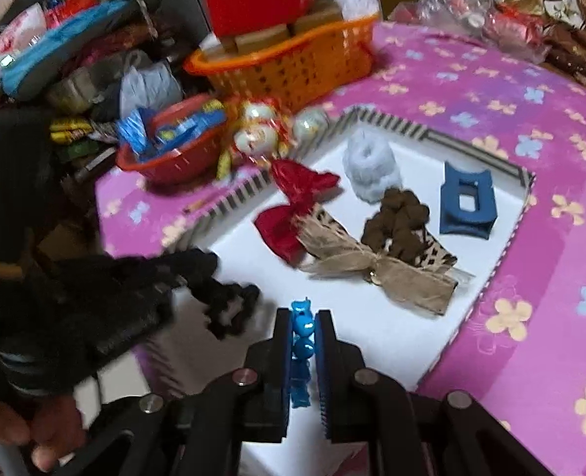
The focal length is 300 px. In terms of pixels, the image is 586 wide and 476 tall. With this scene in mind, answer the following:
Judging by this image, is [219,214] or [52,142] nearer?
[219,214]

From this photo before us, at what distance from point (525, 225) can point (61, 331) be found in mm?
330

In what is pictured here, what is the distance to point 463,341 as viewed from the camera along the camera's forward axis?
17.8cm

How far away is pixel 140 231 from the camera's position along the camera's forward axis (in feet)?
1.15

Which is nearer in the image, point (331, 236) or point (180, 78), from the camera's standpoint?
point (331, 236)

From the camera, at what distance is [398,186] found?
0.26 metres

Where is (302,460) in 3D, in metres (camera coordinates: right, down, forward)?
(0.005, 0.143, 0.155)

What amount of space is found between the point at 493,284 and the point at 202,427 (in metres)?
0.23

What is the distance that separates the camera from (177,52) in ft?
2.88

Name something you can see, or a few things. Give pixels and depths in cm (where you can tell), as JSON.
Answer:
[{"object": "brown scrunchie", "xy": [395, 219], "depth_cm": 23.2}, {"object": "burlap bow", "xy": [381, 268], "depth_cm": 20.2}, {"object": "black bead bracelet", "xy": [228, 303]}, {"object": "pink flowered cloth", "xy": [582, 200]}]

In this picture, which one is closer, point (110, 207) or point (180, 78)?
point (110, 207)

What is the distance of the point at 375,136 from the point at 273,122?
148 millimetres

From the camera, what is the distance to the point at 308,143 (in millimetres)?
315

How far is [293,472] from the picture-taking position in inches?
5.94

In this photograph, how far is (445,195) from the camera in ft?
0.74

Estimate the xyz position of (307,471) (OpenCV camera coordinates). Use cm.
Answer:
(0.8, 14.9, 14.9)

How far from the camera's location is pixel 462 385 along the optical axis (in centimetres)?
16.0

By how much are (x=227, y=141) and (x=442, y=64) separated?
44.1 centimetres
